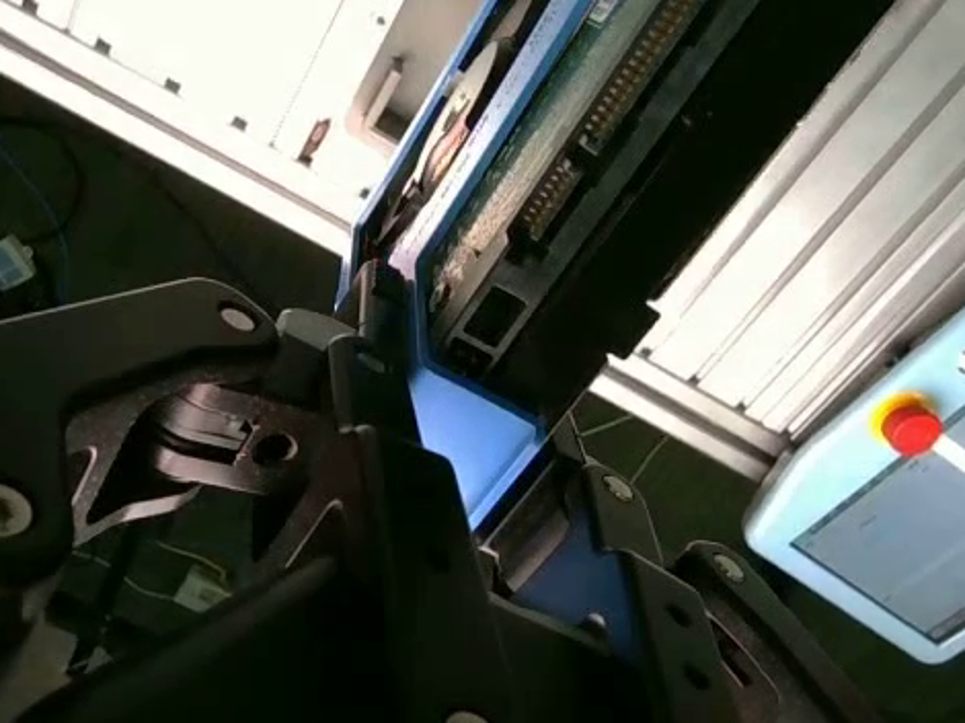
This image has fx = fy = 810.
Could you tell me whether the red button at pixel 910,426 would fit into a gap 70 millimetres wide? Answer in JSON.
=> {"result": true}
